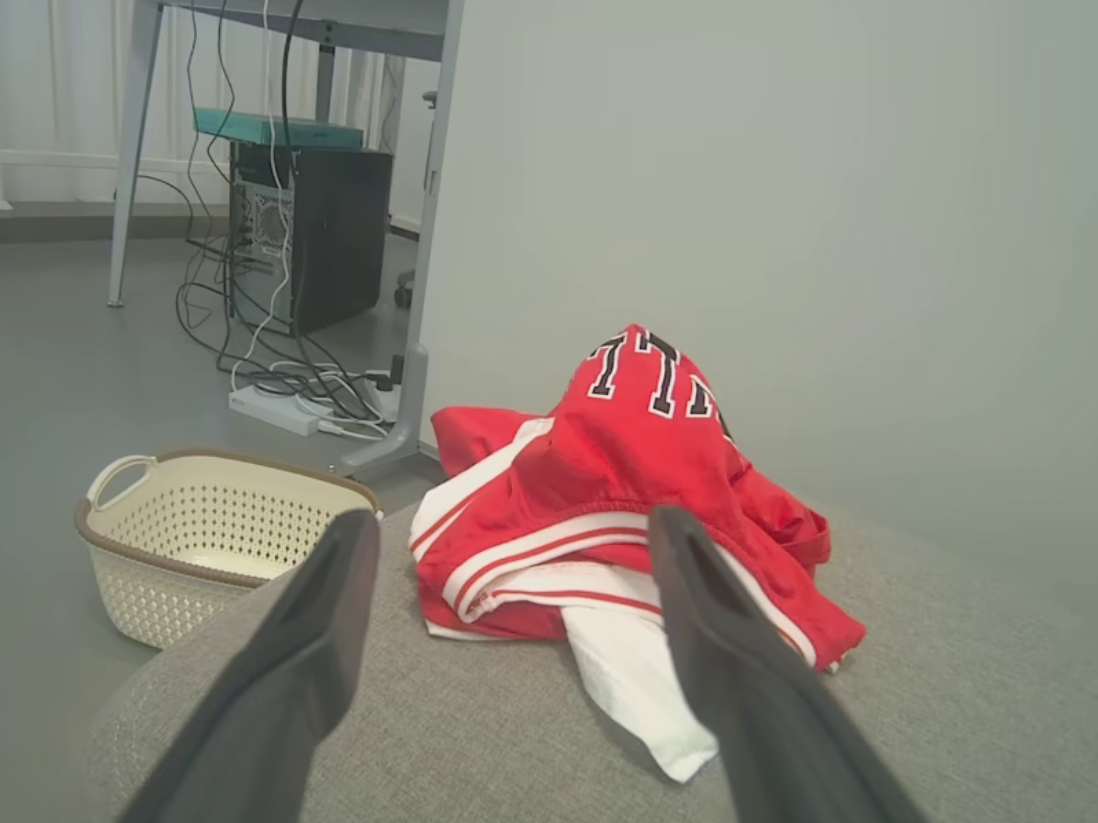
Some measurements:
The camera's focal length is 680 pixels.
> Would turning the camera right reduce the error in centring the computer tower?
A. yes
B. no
B. no
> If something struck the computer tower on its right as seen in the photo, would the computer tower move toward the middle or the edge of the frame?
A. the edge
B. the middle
A. the edge
